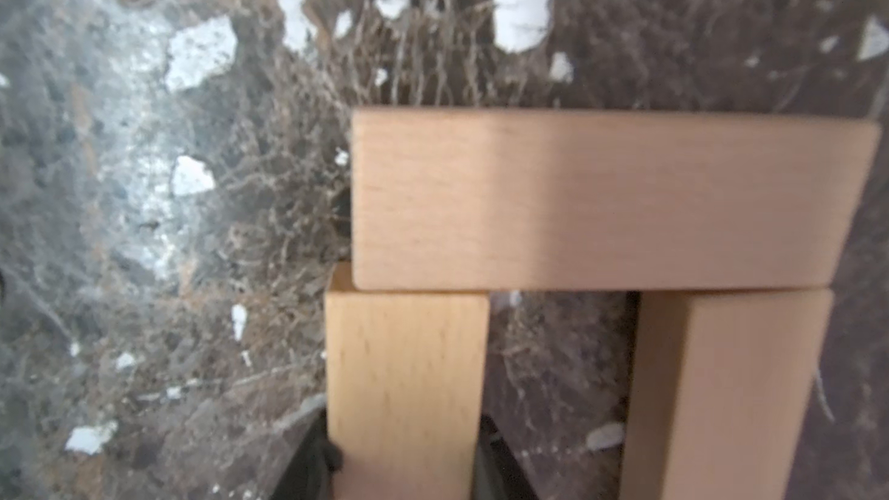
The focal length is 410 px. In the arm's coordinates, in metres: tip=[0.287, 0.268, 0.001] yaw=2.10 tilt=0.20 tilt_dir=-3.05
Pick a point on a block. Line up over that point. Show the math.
Block: pixel (725, 350)
Where the gripper would land: (401, 441)
Gap right in the image ≈ 0.060 m
Gap up in the image ≈ 0.030 m
Image right, in the arm's axes = (cos(yaw), sin(yaw)) = (cos(2.10), sin(2.10)) = (-0.505, 0.863)
Image up, in the arm's axes = (-sin(yaw), cos(yaw)) = (-0.863, -0.505)
Move = gap right × image right + gap up × image up = 0.060 × (-0.505, 0.863) + 0.030 × (-0.863, -0.505) = (-0.056, 0.037) m
New position = tip + move = (0.287, 0.268) + (-0.056, 0.037) = (0.231, 0.305) m
Distance to move = √((-0.056)² + 0.037²) = 0.067 m
Lined up to begin with (within 0.02 m)? 0.067 ≥ 0.02, so no
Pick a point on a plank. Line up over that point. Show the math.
Plank: pixel (502, 198)
Where the gripper would land: (401, 441)
Gap right in the image ≈ 0.015 m
Gap up in the image ≈ 0.059 m
Image right, in the arm's axes = (cos(yaw), sin(yaw)) = (cos(2.10), sin(2.10)) = (-0.505, 0.863)
Image up, in the arm's axes = (-sin(yaw), cos(yaw)) = (-0.863, -0.505)
Move = gap right × image right + gap up × image up = 0.015 × (-0.505, 0.863) + 0.059 × (-0.863, -0.505) = (-0.058, -0.017) m
New position = tip + move = (0.287, 0.268) + (-0.058, -0.017) = (0.229, 0.251) m
Distance to move = √((-0.058)² + (-0.017)²) = 0.060 m
Lined up to begin with (within 0.02 m)? 0.060 ≥ 0.02, so no
